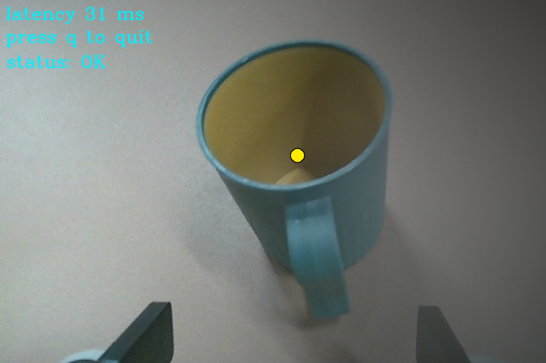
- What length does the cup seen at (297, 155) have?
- 0.113 metres
